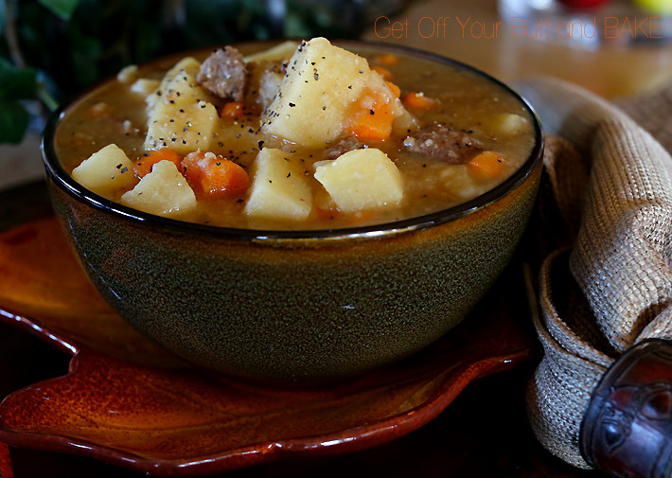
Q: Find the depth of the bowl rim. In inches, please. Digits only.
A: 12.2
Q: Please tell me the depth of the surface at (329, 256) as seen from the camera. In inches, please. Digits only.
A: 12.4
Q: In the actual world, the potato chunk near (321, 94) is how far from the bowl of stew near (296, 201)? In inches, please. Digits only.
A: 1.9
Q: Which lies at a shorter distance from the camera: the surface at (201, 115) or the speckled glaze bowl near (296, 278)?
A: speckled glaze bowl near (296, 278)
